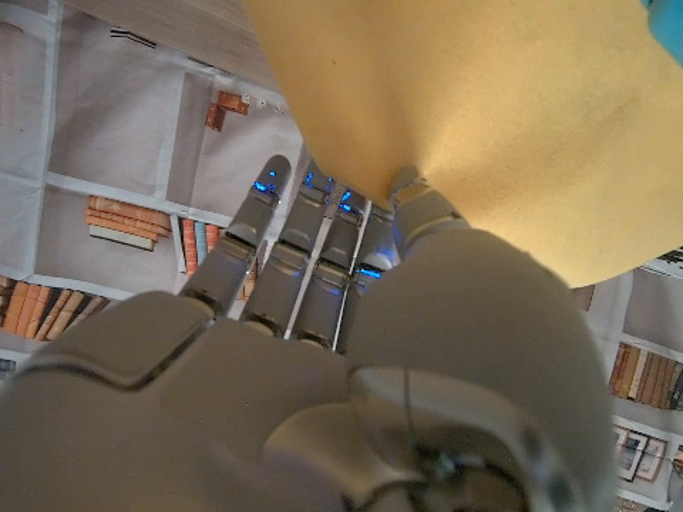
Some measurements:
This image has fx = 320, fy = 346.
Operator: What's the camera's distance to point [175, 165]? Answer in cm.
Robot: about 47.9 centimeters
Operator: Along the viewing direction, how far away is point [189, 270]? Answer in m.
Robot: about 0.509 meters
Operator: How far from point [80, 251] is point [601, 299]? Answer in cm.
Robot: about 92.2 centimeters
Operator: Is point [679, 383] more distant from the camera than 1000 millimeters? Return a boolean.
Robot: false
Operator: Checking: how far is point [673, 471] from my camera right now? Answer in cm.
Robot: about 68.4 centimeters
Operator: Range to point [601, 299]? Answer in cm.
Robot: about 62.8 centimeters
